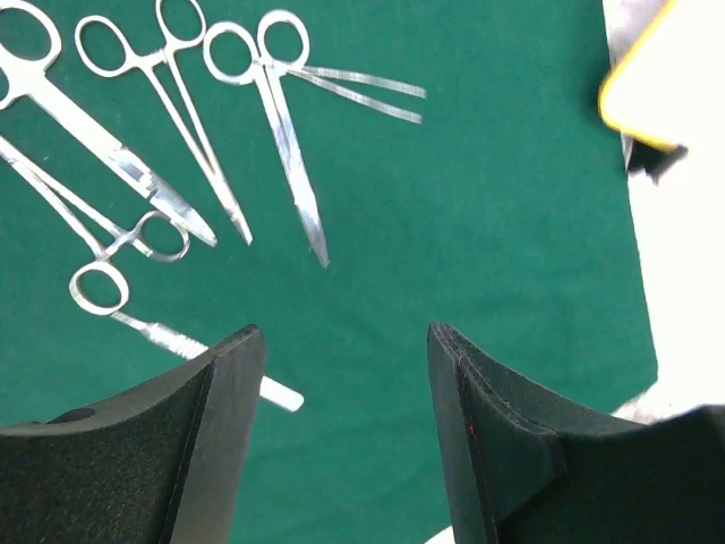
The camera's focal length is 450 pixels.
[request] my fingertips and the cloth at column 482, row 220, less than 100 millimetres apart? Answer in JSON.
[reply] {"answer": false}
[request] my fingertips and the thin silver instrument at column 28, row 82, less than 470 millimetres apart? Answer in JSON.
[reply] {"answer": true}
